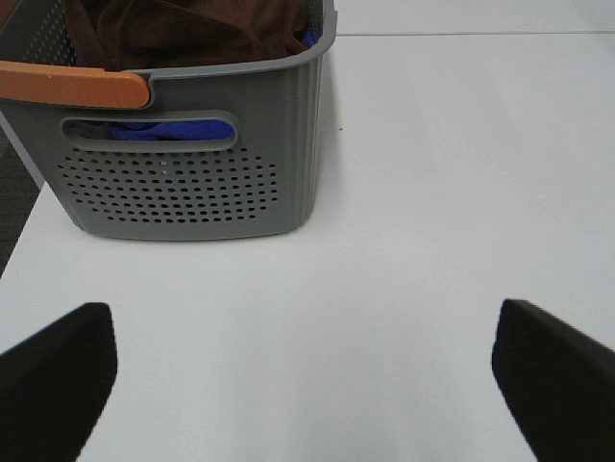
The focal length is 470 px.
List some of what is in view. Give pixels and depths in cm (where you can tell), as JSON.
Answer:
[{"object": "blue cloth", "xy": [162, 127]}, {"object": "orange strip", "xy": [72, 84], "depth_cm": 29.4}, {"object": "grey perforated basket", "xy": [183, 192], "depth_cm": 38.8}, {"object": "towel", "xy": [183, 28], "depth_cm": 45.2}]

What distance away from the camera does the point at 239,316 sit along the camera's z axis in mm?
398

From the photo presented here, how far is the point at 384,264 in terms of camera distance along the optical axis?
17.01 inches

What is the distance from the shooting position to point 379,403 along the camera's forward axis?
1.150 feet

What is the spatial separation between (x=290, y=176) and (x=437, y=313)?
0.17 metres

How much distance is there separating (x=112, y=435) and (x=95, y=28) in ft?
1.29

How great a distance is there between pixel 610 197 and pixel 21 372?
540 millimetres

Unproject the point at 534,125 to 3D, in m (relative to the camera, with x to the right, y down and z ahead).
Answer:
(0.269, -0.099, 0.561)

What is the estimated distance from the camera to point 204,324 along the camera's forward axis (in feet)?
1.29

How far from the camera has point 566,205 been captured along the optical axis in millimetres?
479

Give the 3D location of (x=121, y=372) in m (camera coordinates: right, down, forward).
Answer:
(-0.141, 0.125, 0.368)

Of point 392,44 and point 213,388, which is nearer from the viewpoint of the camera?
point 213,388

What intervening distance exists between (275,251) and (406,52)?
38.5 centimetres

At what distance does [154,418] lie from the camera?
345 mm

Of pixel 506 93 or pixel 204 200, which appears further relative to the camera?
pixel 506 93

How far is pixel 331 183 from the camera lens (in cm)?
50.0

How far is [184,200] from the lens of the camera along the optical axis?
0.40 meters
